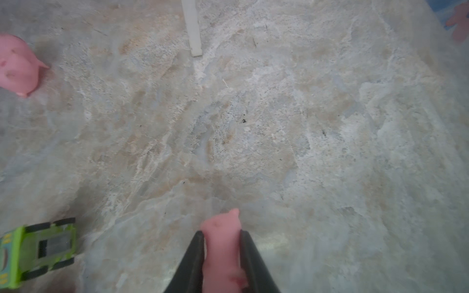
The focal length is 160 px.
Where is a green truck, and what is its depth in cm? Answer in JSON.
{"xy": [38, 247], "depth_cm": 10.0}
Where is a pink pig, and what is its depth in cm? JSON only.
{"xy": [225, 279], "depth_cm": 8.1}
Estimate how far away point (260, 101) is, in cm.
16.9
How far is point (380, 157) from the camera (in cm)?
15.6
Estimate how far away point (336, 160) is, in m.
0.154
